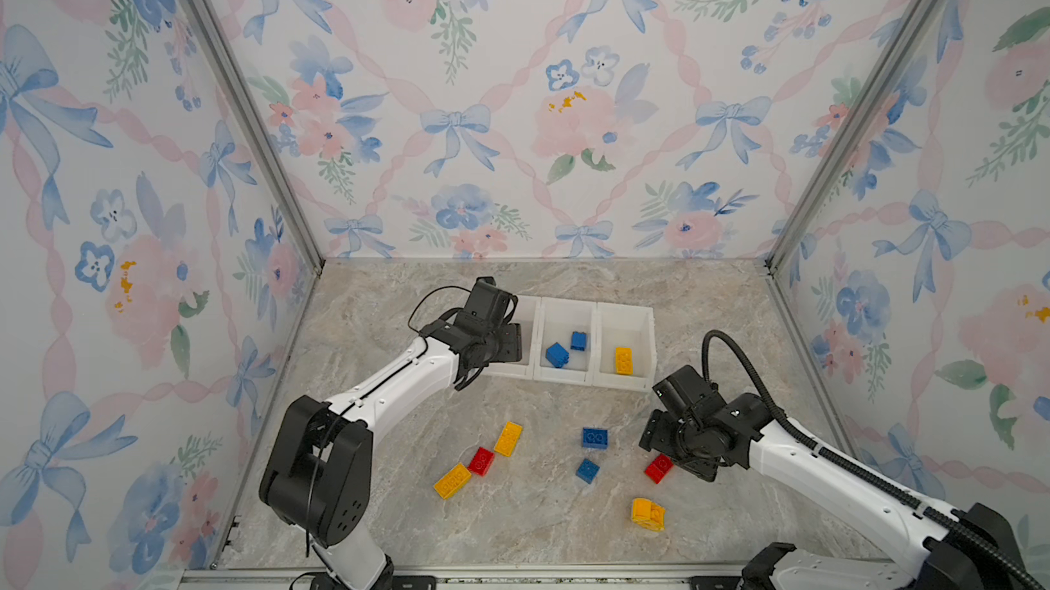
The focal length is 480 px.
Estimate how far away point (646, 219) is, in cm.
117.5
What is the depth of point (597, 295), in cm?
117.0
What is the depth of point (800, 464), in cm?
51.7
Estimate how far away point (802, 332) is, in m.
1.155
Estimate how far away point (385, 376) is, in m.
0.543
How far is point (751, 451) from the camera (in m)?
0.560
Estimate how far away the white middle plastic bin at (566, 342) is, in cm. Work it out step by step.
Actual span ~ 18.7 cm
Edges: (562, 384), (569, 299)
Apparent span = sqrt((569 - 562)**2 + (384 - 299)**2) = 85 px
Depth = focal length * actual span / apparent span = 480 * 18.7 / 85 = 105.6 cm
